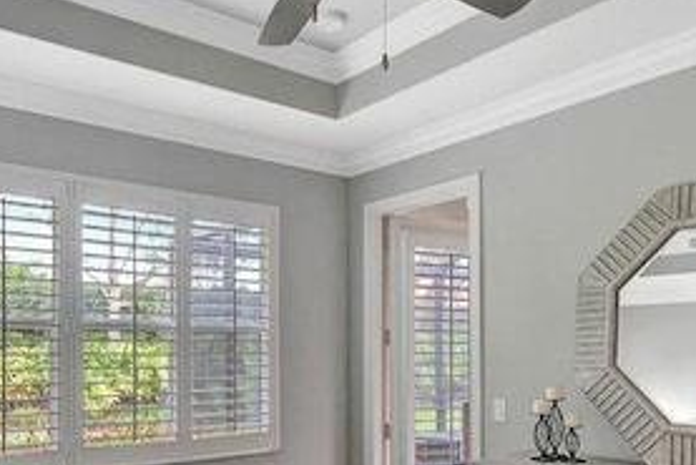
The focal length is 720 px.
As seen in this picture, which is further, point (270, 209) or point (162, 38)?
point (270, 209)

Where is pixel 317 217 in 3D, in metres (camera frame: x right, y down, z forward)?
(-0.20, -0.08, 4.52)

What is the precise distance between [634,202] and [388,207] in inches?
61.9

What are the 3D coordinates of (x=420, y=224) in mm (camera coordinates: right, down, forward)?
(467, -31, 4900)

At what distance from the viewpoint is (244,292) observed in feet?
13.3

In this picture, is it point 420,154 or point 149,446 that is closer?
point 149,446

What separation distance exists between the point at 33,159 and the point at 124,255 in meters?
0.62

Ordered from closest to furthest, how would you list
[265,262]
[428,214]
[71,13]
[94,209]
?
[71,13] → [94,209] → [265,262] → [428,214]

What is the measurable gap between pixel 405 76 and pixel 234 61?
0.81 metres

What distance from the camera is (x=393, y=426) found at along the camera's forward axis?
453 centimetres

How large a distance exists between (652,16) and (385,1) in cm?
106

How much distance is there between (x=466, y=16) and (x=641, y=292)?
4.50 feet

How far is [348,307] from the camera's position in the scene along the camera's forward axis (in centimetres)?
457

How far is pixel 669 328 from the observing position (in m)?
2.99

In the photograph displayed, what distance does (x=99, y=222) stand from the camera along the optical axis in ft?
11.6

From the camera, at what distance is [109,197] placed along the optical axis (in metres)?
3.58

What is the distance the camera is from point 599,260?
3231 mm

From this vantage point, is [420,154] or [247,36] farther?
[420,154]

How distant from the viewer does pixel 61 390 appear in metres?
3.29

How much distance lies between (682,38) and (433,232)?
219cm

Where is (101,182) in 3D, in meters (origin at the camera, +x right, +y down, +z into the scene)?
(-1.23, -0.24, 3.57)

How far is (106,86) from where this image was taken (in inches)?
134

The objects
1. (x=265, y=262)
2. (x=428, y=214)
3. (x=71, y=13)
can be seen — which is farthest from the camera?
(x=428, y=214)
